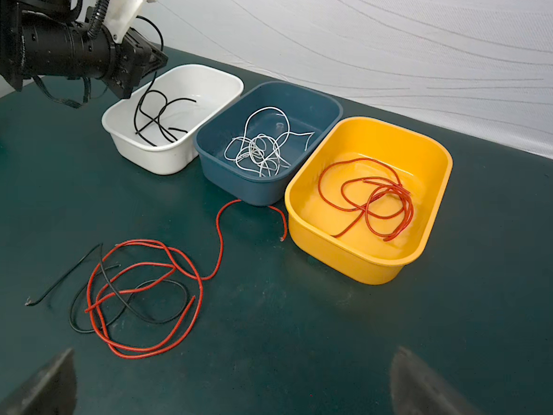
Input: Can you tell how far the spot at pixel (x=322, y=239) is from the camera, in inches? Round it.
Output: 15 in.
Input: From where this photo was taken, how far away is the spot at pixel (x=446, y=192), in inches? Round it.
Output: 21 in.
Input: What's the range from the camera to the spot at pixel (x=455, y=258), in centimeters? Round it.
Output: 44 cm.
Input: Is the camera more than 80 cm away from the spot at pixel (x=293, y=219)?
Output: No.
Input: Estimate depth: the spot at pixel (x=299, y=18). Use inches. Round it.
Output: 25 in.
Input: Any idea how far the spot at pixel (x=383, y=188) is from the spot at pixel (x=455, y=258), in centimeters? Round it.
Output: 13 cm.
